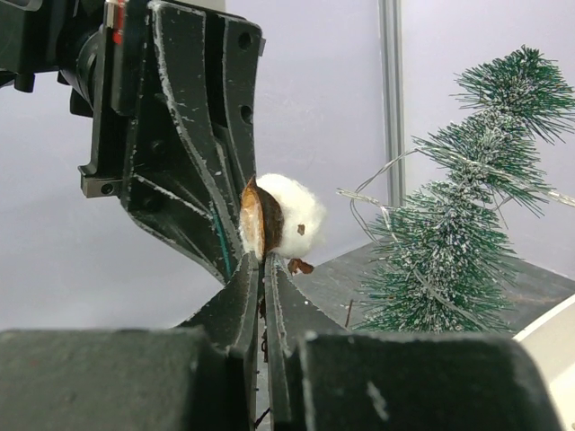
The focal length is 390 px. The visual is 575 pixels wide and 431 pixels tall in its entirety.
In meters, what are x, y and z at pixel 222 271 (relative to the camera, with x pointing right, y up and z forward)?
(-0.028, -0.024, 0.166)

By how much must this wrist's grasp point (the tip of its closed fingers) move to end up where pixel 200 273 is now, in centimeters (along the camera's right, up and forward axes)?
(-16.5, -9.8, 61.9)

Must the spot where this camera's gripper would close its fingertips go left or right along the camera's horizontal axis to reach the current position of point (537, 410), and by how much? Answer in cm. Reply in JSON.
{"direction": "right", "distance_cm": 2.9}

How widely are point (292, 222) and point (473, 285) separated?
0.161 meters

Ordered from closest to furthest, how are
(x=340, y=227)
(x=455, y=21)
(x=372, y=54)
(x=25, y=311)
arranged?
(x=25, y=311), (x=455, y=21), (x=372, y=54), (x=340, y=227)

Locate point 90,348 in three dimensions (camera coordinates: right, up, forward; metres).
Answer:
(-0.017, -0.011, 0.032)

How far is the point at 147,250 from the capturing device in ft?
2.299

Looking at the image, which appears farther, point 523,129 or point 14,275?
point 14,275

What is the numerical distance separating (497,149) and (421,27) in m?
0.626

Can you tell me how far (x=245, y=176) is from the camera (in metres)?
0.170

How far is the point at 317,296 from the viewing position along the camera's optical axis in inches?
28.24

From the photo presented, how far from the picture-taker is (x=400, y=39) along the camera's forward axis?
2.653 ft

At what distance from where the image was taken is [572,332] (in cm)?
50.5

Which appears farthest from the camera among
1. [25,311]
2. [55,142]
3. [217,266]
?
[25,311]

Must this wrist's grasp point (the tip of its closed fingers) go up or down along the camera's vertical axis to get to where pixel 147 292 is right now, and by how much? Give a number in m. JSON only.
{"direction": "down", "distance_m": 0.129}

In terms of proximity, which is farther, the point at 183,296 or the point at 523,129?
the point at 183,296

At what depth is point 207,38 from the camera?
17.0 cm

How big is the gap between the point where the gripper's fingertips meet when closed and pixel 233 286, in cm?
4.4

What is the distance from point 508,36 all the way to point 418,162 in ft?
0.998

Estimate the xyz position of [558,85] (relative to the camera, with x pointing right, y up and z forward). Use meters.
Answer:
(0.166, 0.080, 0.245)

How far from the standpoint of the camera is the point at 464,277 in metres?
0.248

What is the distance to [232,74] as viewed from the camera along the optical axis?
6.82 inches

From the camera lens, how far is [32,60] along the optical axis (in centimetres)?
20.7

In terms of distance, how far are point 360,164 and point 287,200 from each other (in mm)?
766

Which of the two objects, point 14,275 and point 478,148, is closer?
point 478,148

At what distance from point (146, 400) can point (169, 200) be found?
0.165 m

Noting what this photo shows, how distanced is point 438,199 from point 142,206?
0.180m
